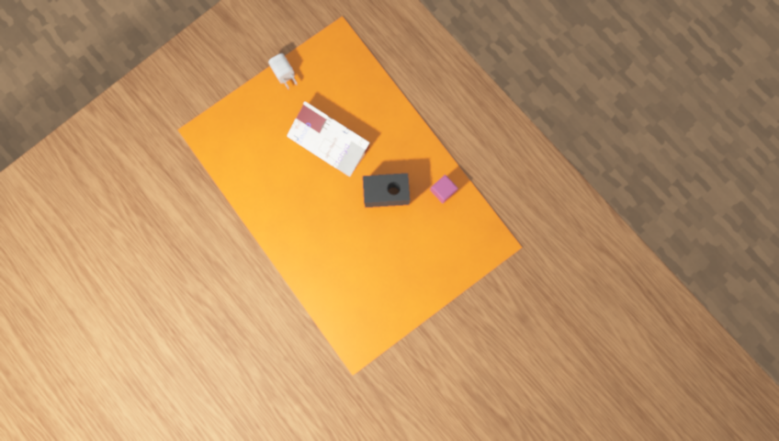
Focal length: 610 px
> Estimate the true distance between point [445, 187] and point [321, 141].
roughly 18 centimetres
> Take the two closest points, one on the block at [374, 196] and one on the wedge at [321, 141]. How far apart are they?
roughly 2 centimetres
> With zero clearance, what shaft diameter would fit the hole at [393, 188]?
roughly 2 centimetres
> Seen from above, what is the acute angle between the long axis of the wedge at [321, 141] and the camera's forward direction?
roughly 57°
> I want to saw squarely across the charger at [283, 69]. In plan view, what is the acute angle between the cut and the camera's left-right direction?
roughly 31°
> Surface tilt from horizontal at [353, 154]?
roughly 27°
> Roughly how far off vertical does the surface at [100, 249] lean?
roughly 90°
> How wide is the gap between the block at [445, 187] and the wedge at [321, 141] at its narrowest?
roughly 10 centimetres
